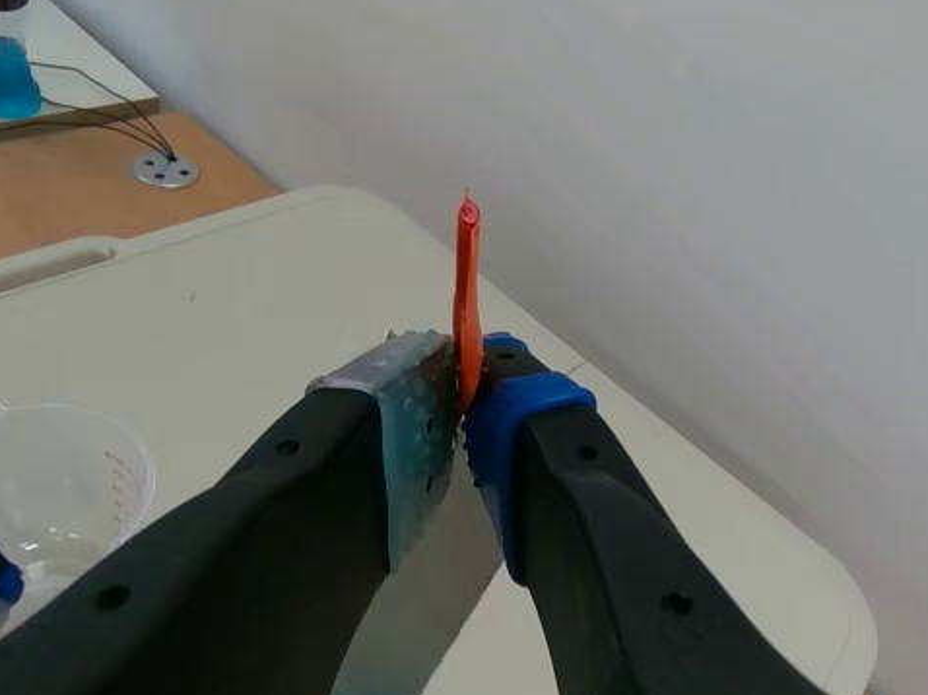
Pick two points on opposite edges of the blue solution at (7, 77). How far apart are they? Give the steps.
True size: about 9.3 cm
Endpoints: (7, 37), (7, 119)
Apparent size = 119 - 37 = 82 px
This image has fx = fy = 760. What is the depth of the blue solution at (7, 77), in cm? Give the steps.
Distance = focal length * true size / apparent size = 760 * 9.3 / 82 = 86.2 cm
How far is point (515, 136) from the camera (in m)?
0.716
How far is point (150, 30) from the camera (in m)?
1.011
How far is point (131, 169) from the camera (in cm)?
92.0
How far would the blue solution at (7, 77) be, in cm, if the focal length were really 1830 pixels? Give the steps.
Distance = focal length * true size / apparent size = 1830 * 9.3 / 82 = 207.5 cm
